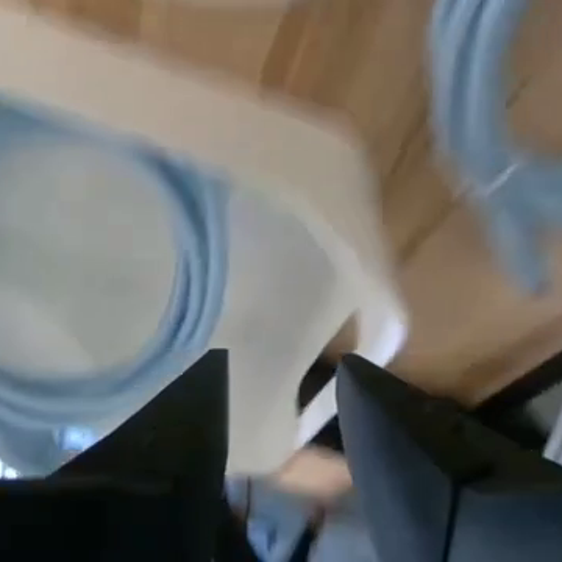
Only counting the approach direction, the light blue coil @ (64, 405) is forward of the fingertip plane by 3.6 inches.
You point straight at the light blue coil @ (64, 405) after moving 3.3 inches left and 2.7 inches down.
